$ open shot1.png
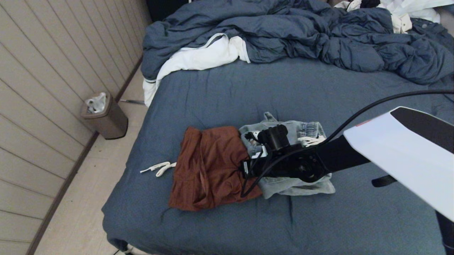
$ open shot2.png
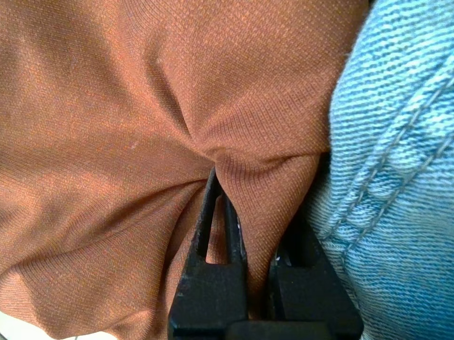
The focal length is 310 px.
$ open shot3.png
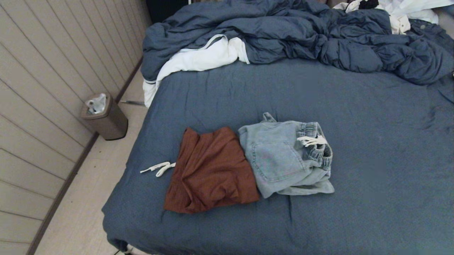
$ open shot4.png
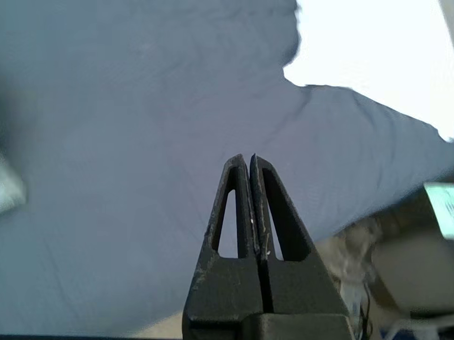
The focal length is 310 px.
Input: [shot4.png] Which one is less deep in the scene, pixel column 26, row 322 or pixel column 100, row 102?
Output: pixel column 26, row 322
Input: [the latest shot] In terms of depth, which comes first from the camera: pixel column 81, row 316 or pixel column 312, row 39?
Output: pixel column 81, row 316
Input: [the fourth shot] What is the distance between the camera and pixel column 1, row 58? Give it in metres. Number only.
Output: 0.432
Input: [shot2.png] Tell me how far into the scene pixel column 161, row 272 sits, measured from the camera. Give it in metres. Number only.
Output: 0.154
